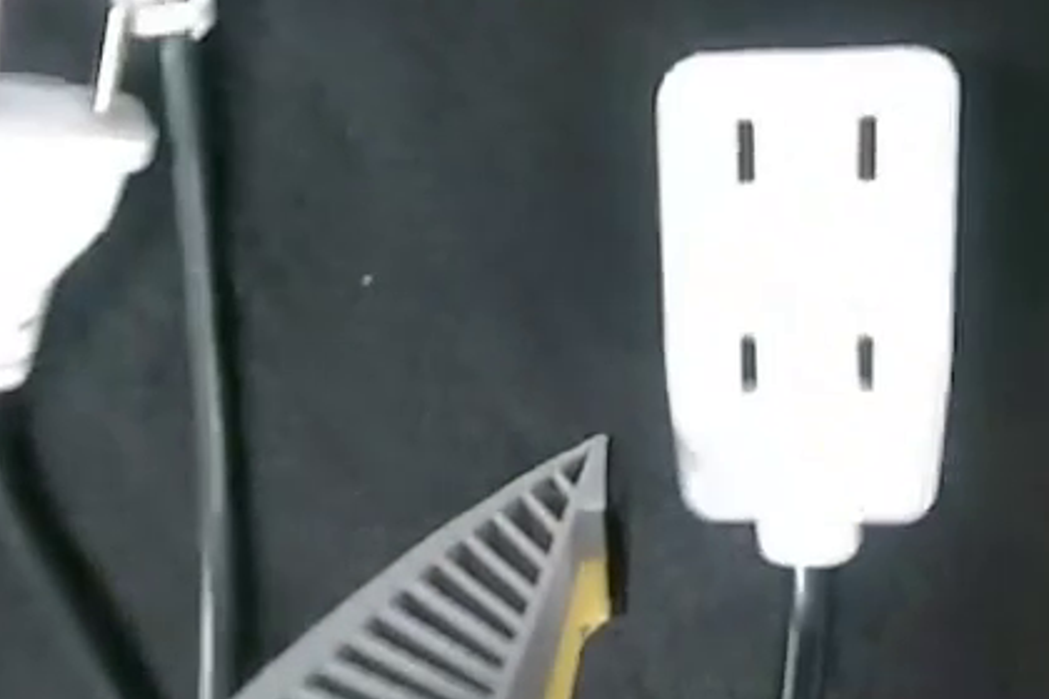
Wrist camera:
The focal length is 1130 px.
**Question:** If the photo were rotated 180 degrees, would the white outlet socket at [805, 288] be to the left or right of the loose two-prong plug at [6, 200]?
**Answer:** left

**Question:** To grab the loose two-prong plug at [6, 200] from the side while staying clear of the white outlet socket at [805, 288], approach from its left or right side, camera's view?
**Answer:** left

